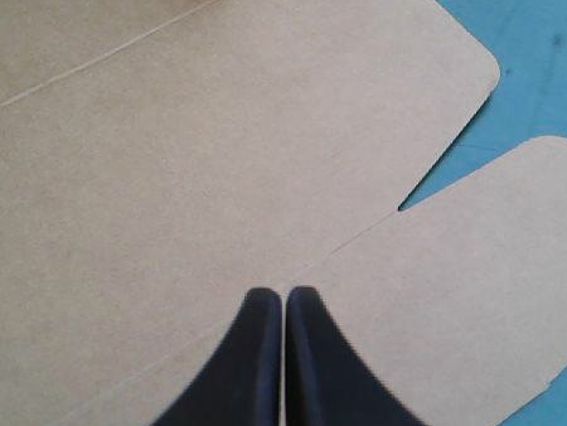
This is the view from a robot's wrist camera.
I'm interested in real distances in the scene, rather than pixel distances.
Distance (the point at 117,300, the point at 171,91): 12.3 cm
distance camera to the point at 117,300: 29.5 cm
direct distance the point at 161,192–the point at 131,154: 2.9 cm
the point at 161,192 distance from viewpoint: 32.0 cm
